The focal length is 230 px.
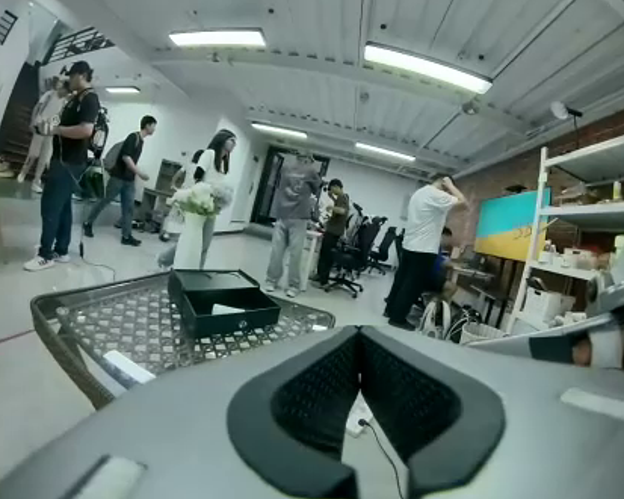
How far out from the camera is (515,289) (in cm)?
195.8

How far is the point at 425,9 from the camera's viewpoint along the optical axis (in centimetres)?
111.2

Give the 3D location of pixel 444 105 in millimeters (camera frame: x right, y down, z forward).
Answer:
(1594, -1784, 2145)

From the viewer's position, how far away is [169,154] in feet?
12.881

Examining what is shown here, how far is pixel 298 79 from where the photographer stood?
2892mm

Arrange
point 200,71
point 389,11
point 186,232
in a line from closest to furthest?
point 186,232, point 389,11, point 200,71

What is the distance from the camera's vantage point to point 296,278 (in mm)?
2735

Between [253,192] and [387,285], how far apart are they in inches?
159.55

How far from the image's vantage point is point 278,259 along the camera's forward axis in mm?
2785

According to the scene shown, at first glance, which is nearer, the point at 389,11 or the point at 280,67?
the point at 389,11

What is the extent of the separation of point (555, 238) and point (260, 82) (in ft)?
15.170

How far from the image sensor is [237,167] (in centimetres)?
494.5

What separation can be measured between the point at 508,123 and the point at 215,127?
15.712 ft

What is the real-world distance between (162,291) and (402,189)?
16.676ft

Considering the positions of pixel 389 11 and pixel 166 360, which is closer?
pixel 166 360

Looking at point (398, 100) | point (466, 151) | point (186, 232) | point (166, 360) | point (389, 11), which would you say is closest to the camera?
point (166, 360)

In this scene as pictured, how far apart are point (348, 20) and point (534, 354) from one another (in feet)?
8.799

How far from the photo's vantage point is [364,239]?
312.9cm

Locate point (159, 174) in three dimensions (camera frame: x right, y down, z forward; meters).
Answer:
(-2.935, -1.306, 3.922)

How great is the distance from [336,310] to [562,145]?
3299mm

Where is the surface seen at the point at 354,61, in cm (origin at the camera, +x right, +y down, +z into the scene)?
(41.5, -224.1, 214.4)

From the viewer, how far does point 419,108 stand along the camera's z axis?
2690 millimetres

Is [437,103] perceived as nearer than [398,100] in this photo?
Yes
